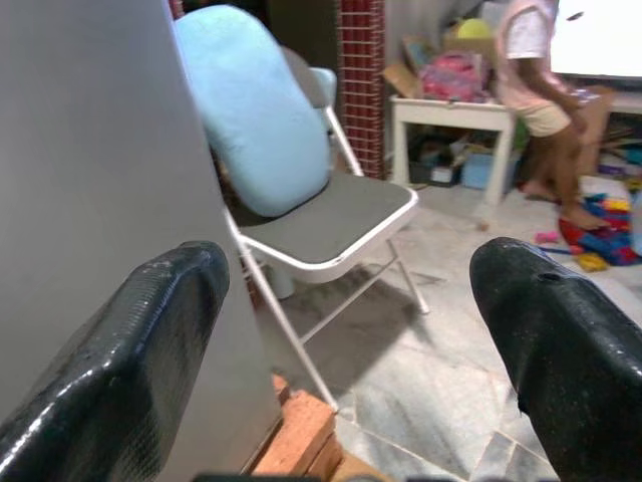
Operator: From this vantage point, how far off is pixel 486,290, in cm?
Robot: 9.6 centimeters.
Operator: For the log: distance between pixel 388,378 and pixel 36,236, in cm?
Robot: 87.6 centimeters.
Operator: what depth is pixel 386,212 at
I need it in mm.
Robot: 900 millimeters.
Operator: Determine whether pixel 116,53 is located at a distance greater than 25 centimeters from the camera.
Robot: Yes.
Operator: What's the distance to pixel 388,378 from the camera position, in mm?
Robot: 1015 millimeters.
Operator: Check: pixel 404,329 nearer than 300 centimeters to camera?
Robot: Yes.
